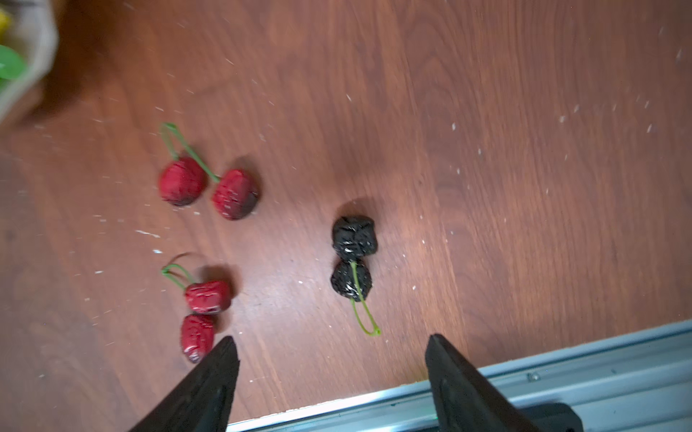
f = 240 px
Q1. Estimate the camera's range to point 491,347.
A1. 7.5in

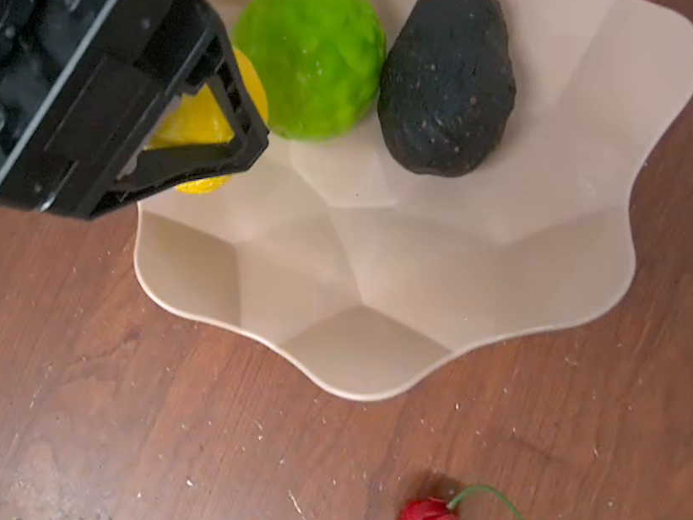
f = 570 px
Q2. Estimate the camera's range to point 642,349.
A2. 11.5in

